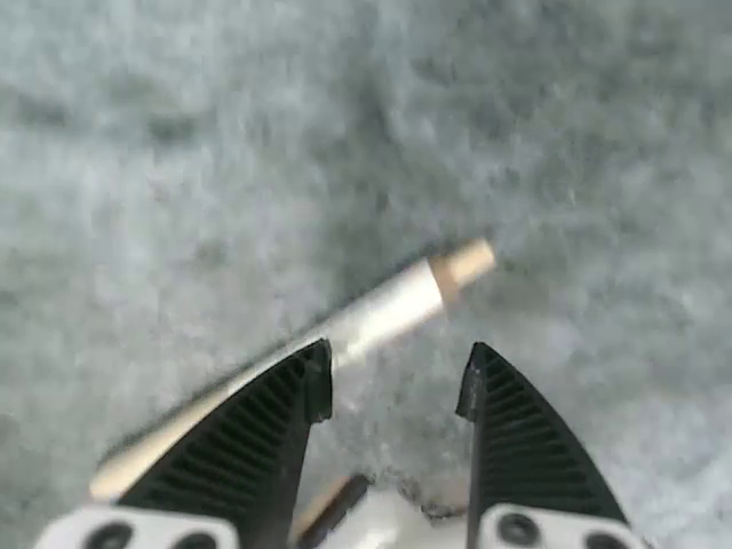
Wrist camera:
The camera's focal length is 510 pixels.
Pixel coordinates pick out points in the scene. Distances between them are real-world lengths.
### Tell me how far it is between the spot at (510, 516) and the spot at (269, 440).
47 millimetres

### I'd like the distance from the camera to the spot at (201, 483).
86 millimetres

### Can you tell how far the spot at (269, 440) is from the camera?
100 millimetres

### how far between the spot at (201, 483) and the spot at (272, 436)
17 millimetres

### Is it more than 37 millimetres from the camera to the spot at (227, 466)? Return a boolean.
True

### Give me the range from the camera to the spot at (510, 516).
76 millimetres

